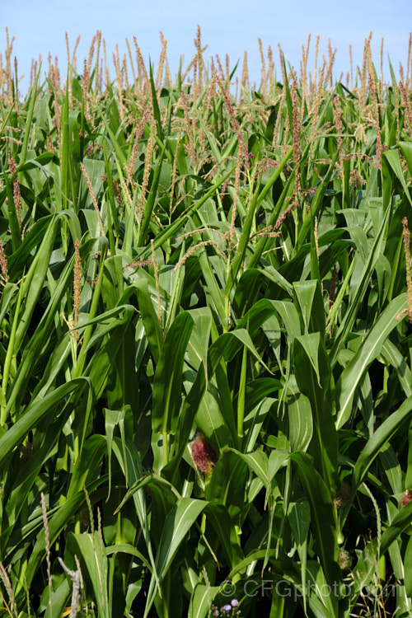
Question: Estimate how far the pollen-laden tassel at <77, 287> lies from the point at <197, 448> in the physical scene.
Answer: 0.51 m

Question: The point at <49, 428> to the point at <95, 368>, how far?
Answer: 0.19 m

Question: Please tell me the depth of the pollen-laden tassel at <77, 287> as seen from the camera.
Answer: 2.04 m

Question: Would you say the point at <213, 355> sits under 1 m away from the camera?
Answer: No

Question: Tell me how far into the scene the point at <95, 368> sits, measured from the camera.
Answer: 2.15 m

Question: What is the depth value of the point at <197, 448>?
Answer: 2.21 m

